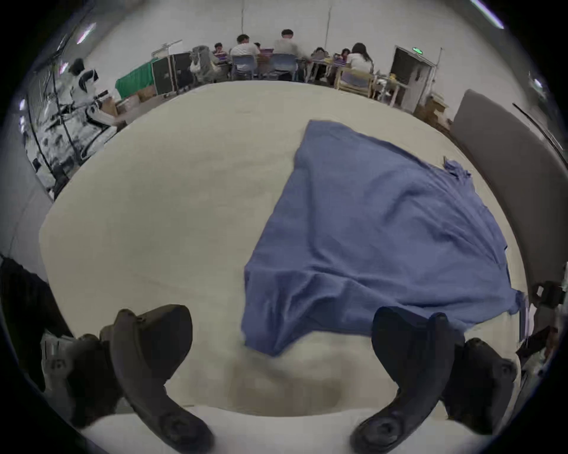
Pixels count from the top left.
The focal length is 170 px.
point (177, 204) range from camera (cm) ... 19.4
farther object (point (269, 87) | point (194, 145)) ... point (269, 87)
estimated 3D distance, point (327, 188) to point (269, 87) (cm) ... 91.0
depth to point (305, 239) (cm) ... 17.4
